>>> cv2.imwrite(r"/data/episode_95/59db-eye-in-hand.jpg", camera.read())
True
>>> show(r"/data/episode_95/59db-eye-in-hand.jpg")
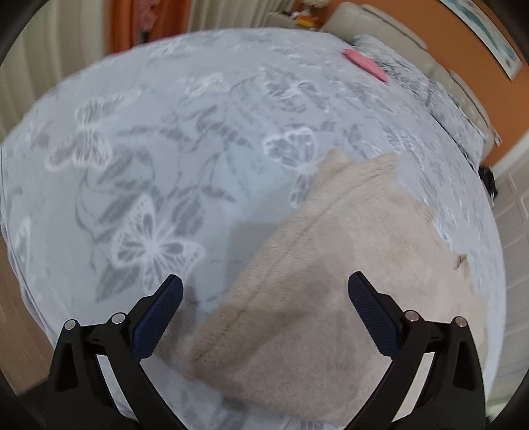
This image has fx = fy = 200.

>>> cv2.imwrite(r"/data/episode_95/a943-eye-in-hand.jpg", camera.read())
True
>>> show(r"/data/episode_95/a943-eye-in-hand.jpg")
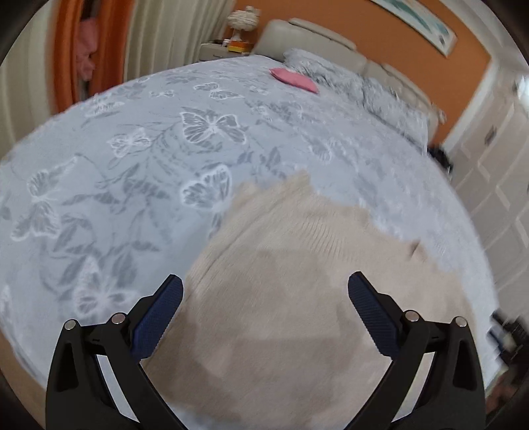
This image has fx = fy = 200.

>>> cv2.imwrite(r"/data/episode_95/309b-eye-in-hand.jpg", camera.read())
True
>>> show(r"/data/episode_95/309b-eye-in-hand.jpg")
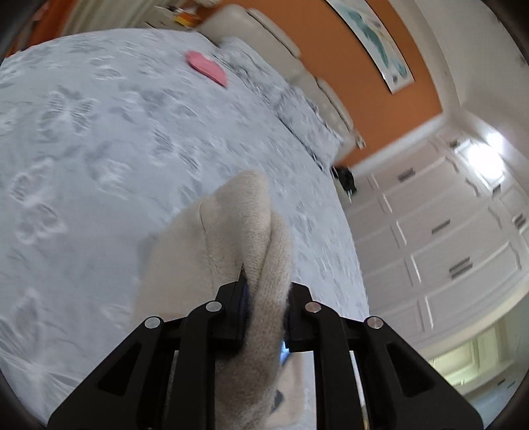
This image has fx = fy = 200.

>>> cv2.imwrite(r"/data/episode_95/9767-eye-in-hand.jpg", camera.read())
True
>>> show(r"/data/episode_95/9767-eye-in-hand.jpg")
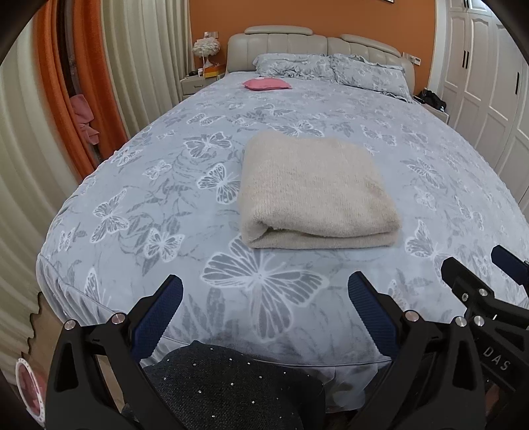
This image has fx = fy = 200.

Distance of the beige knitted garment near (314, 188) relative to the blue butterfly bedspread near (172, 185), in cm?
Approx. 27.9 cm.
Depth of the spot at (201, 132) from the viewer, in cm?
Approx. 55.8 cm.
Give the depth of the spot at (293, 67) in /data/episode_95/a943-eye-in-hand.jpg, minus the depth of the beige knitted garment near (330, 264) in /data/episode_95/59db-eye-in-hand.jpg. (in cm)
99.8 cm.
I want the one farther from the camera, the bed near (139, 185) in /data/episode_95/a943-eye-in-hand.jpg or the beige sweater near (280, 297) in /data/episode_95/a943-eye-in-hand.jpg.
The bed.
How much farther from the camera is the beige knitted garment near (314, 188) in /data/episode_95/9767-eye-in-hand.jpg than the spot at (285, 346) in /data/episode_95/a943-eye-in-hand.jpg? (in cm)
13.9 cm.
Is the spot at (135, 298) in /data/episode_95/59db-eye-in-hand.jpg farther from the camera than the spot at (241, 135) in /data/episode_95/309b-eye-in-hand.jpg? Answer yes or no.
No.
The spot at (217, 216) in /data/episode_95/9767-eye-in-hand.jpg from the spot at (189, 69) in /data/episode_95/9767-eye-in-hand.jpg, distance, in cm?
Approx. 230.9 cm.
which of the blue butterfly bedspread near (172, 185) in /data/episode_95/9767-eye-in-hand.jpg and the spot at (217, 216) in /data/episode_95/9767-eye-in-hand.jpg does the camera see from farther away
The blue butterfly bedspread near (172, 185) in /data/episode_95/9767-eye-in-hand.jpg.
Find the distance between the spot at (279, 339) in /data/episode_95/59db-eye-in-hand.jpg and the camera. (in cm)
Approx. 9.8 cm.
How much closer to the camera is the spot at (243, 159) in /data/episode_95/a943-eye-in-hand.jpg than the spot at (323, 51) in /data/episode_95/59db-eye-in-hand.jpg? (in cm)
24.1 cm.
